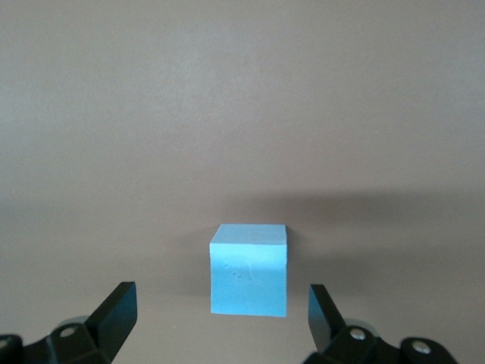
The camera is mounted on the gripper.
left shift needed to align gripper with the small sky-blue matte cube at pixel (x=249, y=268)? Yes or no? no
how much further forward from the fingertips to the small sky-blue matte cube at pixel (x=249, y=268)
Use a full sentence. Measured along the approach axis, the fingertips are short of the small sky-blue matte cube at pixel (x=249, y=268) by 5.1 cm.
